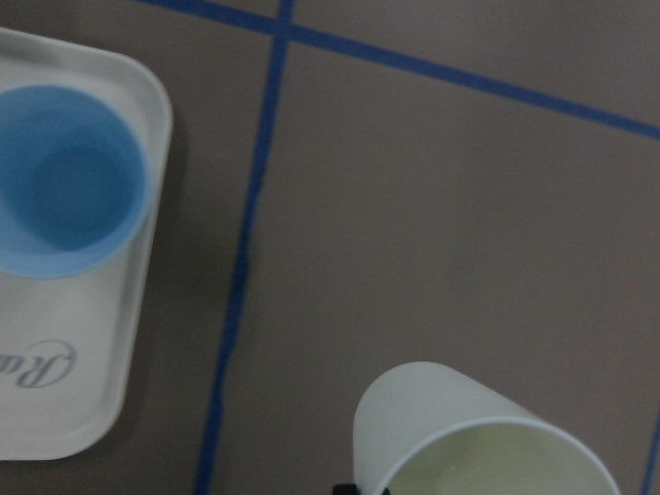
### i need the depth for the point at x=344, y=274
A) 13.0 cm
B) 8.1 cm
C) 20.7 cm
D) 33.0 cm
D

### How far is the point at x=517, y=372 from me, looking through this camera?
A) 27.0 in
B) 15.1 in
B

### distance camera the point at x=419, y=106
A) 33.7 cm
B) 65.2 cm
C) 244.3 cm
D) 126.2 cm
A

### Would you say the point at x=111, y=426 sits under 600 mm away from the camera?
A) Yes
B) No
A

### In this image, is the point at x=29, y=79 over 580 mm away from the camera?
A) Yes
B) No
B

